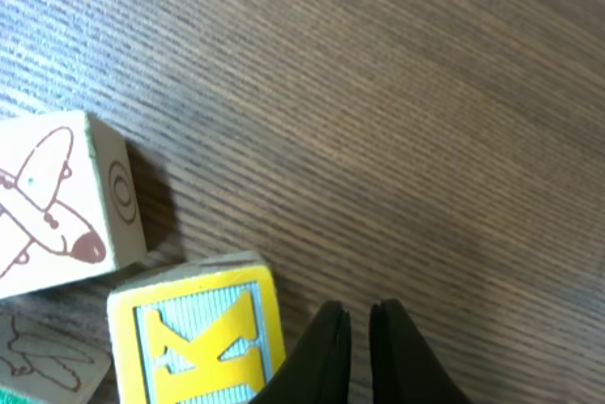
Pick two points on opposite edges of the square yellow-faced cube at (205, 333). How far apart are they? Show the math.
Physical size ≈ 3.0 cm
Edges: (114, 347), (279, 323)
Size in pixels = √((279 − 114)² + (347 − 323)²) = 167 px
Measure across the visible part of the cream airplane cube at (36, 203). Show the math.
Physical size ≈ 3.0 cm
Edges: (24, 118), (48, 286)
Size in pixels = √((48 − 24)² + (286 − 118)²) = 170 px
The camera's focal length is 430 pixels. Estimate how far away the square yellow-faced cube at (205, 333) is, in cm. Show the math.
Distance from the camera = focal length × physical size ÷ size in pixels = 430 × 3.0 ÷ 167 = 7.7 cm
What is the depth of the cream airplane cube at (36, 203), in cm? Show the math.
Distance from the camera = focal length × physical size ÷ size in pixels = 430 × 3.0 ÷ 170 = 7.6 cm
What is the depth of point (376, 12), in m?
0.131
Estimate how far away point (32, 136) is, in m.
0.074
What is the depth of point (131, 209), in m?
0.095
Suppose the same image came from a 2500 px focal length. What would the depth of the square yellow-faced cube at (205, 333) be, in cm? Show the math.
Distance from the camera = focal length × physical size ÷ size in pixels = 2500 × 3.0 ÷ 167 = 44.9 cm
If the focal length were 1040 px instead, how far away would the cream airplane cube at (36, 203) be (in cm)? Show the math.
Distance from the camera = focal length × physical size ÷ size in pixels = 1040 × 3.0 ÷ 170 = 18.4 cm
